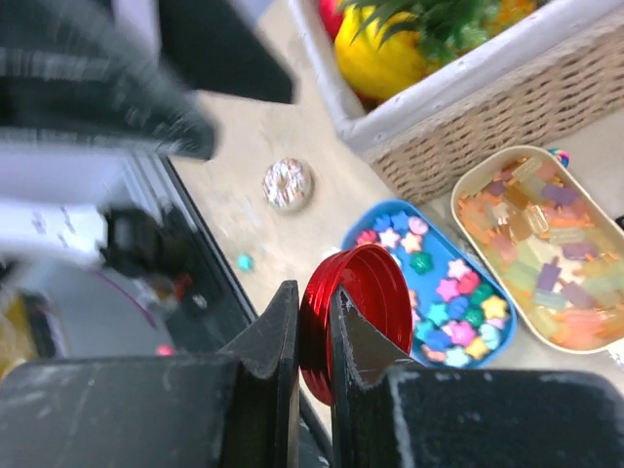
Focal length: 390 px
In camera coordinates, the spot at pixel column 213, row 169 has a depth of 62.4 cm.
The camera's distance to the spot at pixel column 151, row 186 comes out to 68.7 cm.
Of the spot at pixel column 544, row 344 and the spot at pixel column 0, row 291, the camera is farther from the spot at pixel column 0, row 291.
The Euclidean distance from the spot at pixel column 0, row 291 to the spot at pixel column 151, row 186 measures 38.8 cm.
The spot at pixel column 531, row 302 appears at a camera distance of 35.1 cm.
